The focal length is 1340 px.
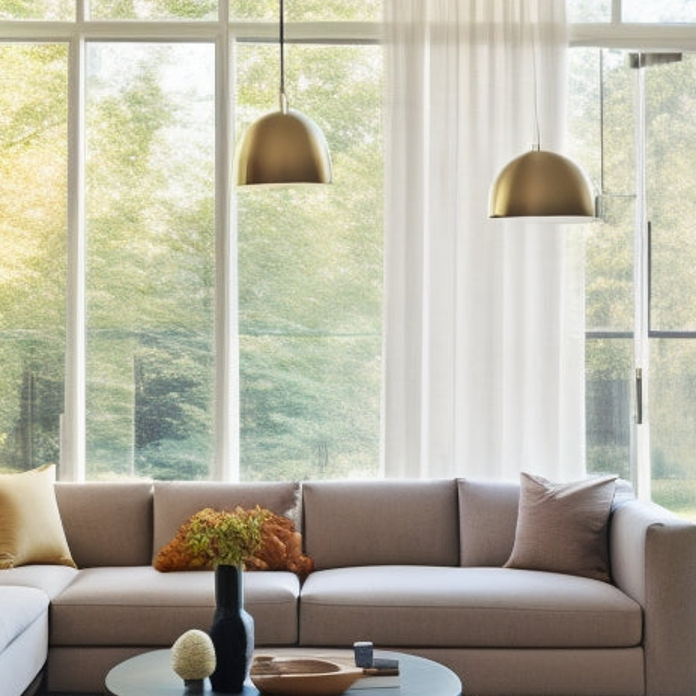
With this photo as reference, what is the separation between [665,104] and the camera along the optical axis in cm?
625

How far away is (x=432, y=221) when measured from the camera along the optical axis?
19.8 ft

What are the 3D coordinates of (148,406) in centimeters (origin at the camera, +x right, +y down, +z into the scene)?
(-92, 27, 613)

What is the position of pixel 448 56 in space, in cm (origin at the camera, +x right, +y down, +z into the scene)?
(45, -131, 606)

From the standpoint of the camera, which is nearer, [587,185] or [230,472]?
[587,185]

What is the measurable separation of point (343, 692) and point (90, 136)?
3.32 meters

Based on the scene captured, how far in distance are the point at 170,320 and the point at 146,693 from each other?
2680 millimetres

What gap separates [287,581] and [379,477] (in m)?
1.13

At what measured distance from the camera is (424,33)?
6061 mm

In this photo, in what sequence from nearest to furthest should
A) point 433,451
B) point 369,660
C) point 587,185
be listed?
point 369,660
point 587,185
point 433,451

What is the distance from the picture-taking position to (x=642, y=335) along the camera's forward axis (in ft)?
20.3

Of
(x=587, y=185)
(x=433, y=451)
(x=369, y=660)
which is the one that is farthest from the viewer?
(x=433, y=451)

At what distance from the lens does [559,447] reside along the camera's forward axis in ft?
19.6

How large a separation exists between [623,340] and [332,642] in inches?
86.9

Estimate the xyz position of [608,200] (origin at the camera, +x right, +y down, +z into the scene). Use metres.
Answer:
(1.19, -0.68, 6.22)

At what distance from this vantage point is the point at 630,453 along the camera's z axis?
20.3 feet

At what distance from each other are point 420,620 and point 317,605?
0.37m

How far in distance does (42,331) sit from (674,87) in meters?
3.11

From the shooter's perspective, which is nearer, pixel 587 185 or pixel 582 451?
pixel 587 185

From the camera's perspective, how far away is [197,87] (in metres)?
6.19

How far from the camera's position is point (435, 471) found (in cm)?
597

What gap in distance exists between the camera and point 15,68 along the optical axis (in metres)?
6.17

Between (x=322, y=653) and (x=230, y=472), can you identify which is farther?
(x=230, y=472)
